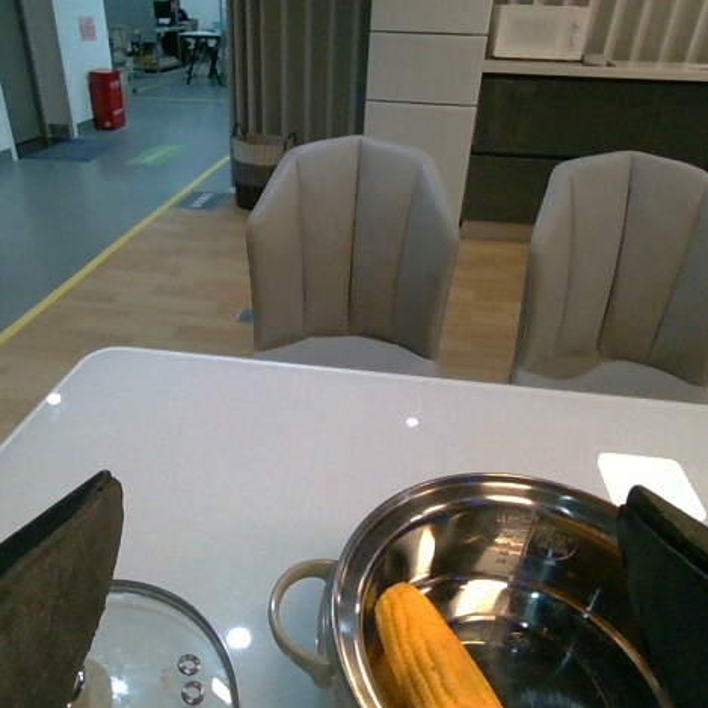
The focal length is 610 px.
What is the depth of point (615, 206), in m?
1.209
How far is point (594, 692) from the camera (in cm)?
38.3
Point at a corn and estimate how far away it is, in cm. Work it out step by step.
Pixel: (435, 657)
Opposite edges: (399, 690), (464, 646)
Span in pixels = sqrt((464 - 399)**2 + (690 - 646)**2) = 78 px
Actual span ~ 4.4 cm
Distance = focal length * actual span / span in pixels = 610 * 4.4 / 78 = 34.4 cm
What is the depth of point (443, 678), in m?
0.320
